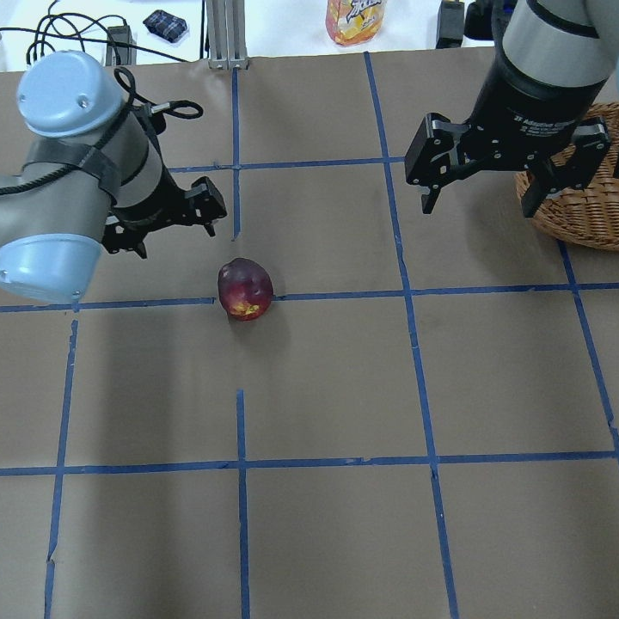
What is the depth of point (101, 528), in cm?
76.3
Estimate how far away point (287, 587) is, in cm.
72.1
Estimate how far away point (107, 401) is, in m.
0.831
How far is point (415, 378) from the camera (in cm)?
82.2
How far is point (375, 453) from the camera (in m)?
0.781
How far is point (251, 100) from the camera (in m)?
1.039
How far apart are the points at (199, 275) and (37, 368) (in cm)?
27.0
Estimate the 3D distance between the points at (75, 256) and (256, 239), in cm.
49.0
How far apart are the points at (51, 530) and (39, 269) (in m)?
0.448
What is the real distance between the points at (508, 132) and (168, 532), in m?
0.588
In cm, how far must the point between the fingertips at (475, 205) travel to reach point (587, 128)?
11.4
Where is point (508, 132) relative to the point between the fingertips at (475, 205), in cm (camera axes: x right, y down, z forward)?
-2.9, -3.1, -12.6
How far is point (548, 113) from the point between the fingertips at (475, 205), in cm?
15.7
